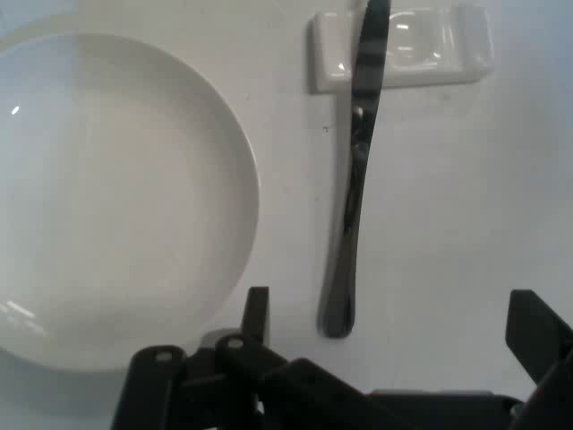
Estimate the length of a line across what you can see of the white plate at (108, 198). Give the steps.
Real size ~ 16.6 cm
Edges: (128, 40), (128, 356)
Size in the image = 356 - 40 = 316 px
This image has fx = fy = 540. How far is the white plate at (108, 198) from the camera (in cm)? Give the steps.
Depth = focal length * real size / size in the image = 540 * 16.6 / 316 = 28.4 cm
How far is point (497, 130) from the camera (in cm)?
31.8
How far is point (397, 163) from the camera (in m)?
0.314
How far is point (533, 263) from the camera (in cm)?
32.2
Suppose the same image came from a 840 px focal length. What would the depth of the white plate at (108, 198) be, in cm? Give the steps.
Depth = focal length * real size / size in the image = 840 * 16.6 / 316 = 44.1 cm
